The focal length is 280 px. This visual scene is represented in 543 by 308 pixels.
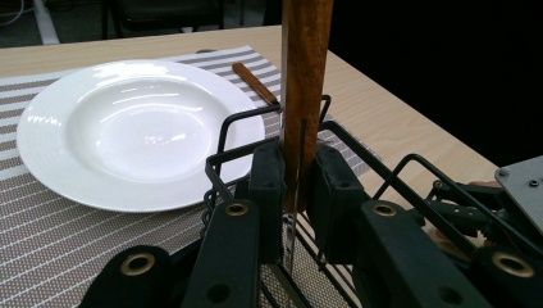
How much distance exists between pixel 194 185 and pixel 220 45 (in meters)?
0.31

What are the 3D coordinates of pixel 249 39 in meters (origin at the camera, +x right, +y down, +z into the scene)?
(-0.041, -0.209, 0.505)

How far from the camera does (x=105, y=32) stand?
1.13 m

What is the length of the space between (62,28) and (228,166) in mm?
1846

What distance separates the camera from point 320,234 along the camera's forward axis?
8.5 cm

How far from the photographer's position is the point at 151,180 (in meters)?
0.24

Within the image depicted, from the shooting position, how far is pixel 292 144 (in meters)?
0.09

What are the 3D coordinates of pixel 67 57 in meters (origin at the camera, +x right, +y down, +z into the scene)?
(-0.262, -0.124, 0.353)

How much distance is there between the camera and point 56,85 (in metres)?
0.26

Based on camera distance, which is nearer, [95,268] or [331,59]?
[95,268]

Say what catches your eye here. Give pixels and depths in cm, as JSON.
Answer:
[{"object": "knife", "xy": [306, 96], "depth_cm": 8.1}]

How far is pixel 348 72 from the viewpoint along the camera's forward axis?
1.632ft

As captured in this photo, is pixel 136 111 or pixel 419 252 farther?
pixel 136 111

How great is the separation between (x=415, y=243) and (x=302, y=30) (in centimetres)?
5.7

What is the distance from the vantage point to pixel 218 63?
0.42m

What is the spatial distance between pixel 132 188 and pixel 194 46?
0.30m

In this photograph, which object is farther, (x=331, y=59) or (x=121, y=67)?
(x=331, y=59)

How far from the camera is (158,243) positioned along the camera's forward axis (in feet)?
0.71
